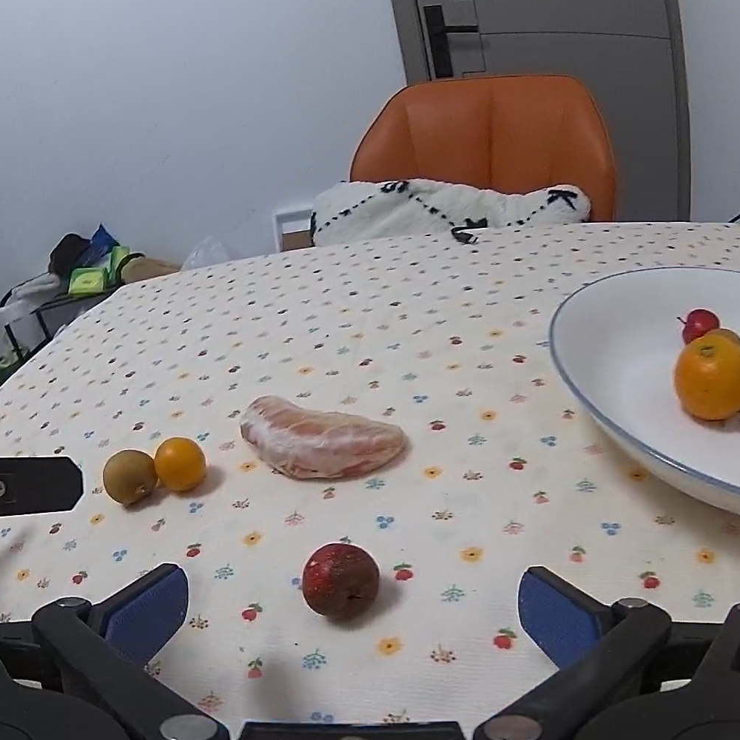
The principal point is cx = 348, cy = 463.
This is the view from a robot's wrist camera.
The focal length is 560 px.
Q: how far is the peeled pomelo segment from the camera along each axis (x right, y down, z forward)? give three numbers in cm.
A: (-1.3, -0.1, 23.7)
